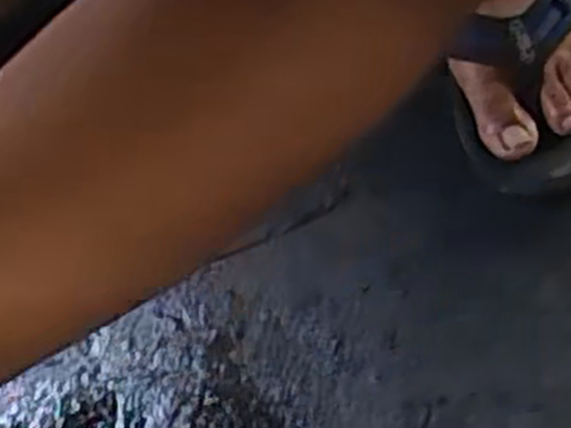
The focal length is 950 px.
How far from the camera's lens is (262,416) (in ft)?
1.653

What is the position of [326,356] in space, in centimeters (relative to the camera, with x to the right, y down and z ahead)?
(2.2, 7.7, 51.5)

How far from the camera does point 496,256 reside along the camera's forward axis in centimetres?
52.4

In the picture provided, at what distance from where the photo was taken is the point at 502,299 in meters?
0.516

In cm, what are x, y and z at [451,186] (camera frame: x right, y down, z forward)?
(9.6, -1.6, 54.2)

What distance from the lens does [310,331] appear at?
0.524 m

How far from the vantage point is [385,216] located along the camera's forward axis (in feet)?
1.779

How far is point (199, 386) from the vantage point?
515mm

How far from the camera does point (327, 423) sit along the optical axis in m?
0.499

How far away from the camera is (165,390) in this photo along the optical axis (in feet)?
1.691

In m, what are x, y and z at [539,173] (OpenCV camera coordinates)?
(0.143, -0.023, 0.525)

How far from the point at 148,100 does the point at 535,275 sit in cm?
31.6

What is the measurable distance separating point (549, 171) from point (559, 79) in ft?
0.197

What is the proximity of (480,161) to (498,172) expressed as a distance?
0.043 feet

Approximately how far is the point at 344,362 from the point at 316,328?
2.5 cm

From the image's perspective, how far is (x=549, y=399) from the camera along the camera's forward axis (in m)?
0.488

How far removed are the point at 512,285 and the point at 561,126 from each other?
0.329 feet
